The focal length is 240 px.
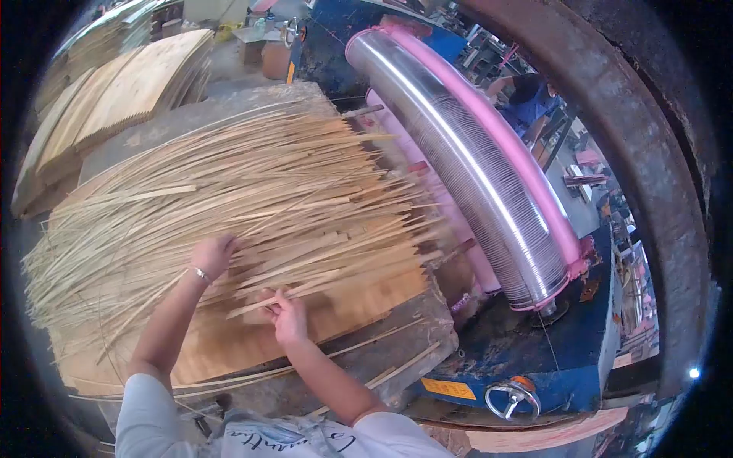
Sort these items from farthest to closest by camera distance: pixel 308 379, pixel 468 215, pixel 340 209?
pixel 468 215
pixel 340 209
pixel 308 379

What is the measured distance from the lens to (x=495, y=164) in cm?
59.2

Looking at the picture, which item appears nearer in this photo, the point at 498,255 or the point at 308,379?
the point at 308,379

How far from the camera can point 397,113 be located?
76.4 centimetres

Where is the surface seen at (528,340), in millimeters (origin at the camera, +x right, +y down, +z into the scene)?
(465, 325, 516)

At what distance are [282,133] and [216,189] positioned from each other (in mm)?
269

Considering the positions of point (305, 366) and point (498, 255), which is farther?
point (498, 255)

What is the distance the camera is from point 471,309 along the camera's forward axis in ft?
3.481

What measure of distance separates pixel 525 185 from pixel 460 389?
0.668 m

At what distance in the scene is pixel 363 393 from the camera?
353 millimetres

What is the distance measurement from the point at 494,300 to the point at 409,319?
69.0cm

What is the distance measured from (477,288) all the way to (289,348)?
105.5cm

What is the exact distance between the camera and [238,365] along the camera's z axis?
1.296ft

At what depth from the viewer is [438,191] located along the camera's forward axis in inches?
38.33

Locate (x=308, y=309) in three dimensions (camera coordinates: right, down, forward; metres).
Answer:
(-0.132, 0.173, 0.479)

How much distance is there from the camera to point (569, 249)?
1.697 ft

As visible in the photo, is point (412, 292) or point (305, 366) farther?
point (412, 292)

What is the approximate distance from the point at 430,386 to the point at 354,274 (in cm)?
62.0

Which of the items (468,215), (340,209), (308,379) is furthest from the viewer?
(468,215)

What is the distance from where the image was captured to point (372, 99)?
1.116 meters

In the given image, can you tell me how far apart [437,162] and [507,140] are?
24.5 cm

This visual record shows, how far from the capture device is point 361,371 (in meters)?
0.519

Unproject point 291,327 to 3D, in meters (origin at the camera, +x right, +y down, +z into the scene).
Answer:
(-0.140, 0.175, 0.380)
